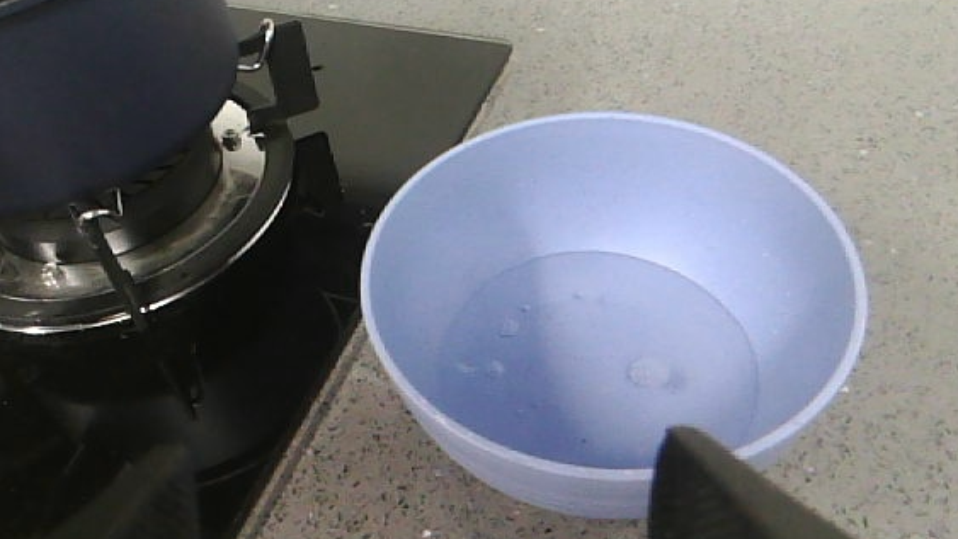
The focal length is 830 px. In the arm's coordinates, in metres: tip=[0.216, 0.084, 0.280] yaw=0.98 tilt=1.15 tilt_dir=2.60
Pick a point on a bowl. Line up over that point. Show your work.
Bowl: pixel (589, 283)
Where the gripper would land: below the picture
Error right in the picture ≈ 0.050 m
Error up in the picture ≈ 0.165 m
Picture right, in the arm's axes = (cos(yaw), sin(yaw)) = (cos(0.98), sin(0.98)) = (0.557, 0.830)
Picture up, in the arm's axes = (-sin(yaw), cos(yaw)) = (-0.830, 0.557)
Move = error right × picture right + error up × picture up = 0.050 × (0.557, 0.830) + 0.165 × (-0.830, 0.557) = (-0.109, 0.133) m
Target = tip + move = (0.216, 0.084) + (-0.109, 0.133) = (0.107, 0.217) m
Distance to move = √((-0.109)² + 0.133²) = 0.172 m
Lined up to begin with (within 0.02 m)? 0.172 ≥ 0.02, so no
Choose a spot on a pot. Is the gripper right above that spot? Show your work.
Pot: pixel (57, 41)
Where the gripper would land: below the picture
Error right in the picture ≈ -0.118 m
Error up in the picture ≈ 0.182 m
Picture right, in the arm's axes = (cos(yaw), sin(yaw)) = (cos(0.98), sin(0.98)) = (0.557, 0.830)
Picture up, in the arm's axes = (-sin(yaw), cos(yaw)) = (-0.830, 0.557)
Move = error right × picture right + error up × picture up = -0.118 × (0.557, 0.830) + 0.182 × (-0.830, 0.557) = (-0.217, 0.003) m
Target = tip + move = (0.216, 0.084) + (-0.217, 0.003) = (-0.001, 0.087) m
Distance to move = √((-0.217)² + 0.003²) = 0.217 m
Lined up (within 0.02 m)? 0.217 ≥ 0.02, so no
